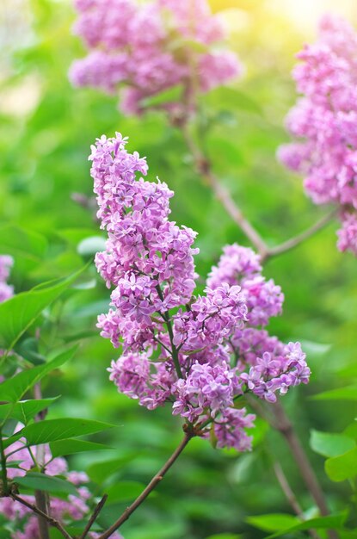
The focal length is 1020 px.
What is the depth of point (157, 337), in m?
0.469
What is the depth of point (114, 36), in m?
0.793
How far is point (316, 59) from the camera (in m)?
0.621
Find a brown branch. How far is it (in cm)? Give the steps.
Position in the image: (223, 193)
Edge pixels: (180, 126), (264, 257)
Span in the image = √((264 - 180)² + (257 - 126)²) = 156 px
Real span ≈ 12.0 cm
Depth = focal length · real span / span in the image = 1020 · 12.0 / 156 = 78.5 cm
